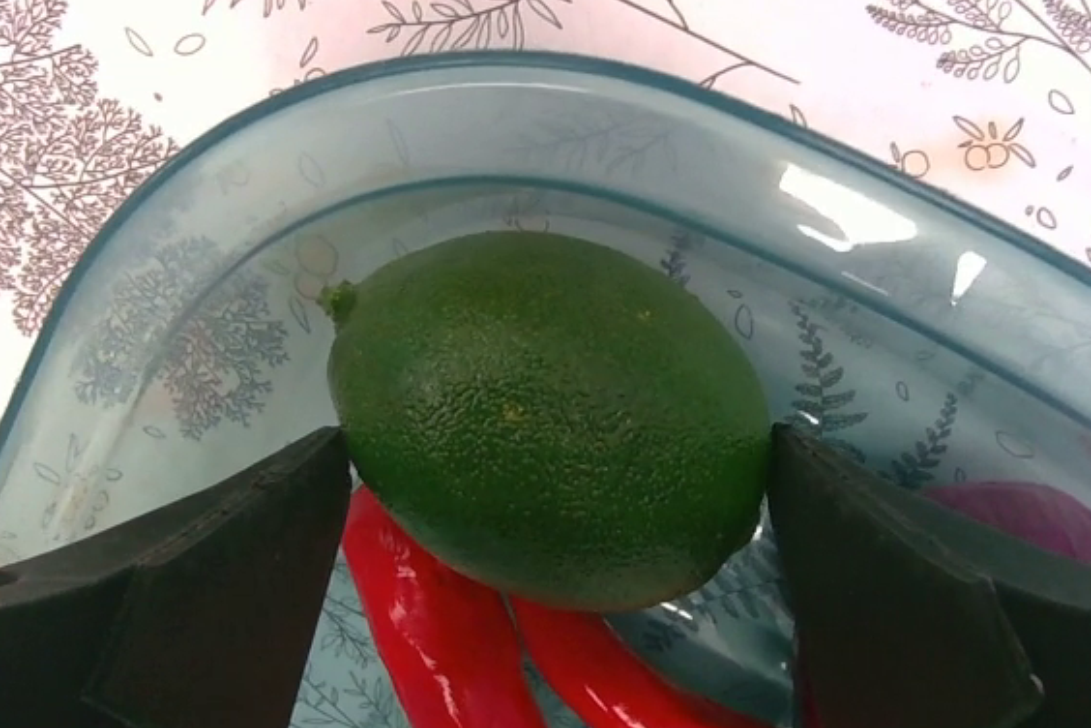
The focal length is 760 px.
How wide is the green fruit, for grasping purposes? Answer in a sentence. Answer: A grasp on the green fruit requires a jaw opening of about 7.1 cm.
The green fruit vs the long red chili @ column 440, row 628, which is nearer the lens? Answer in a sentence. Answer: Looking at the green fruit and the long red chili @ column 440, row 628, the camera sits closer to the green fruit.
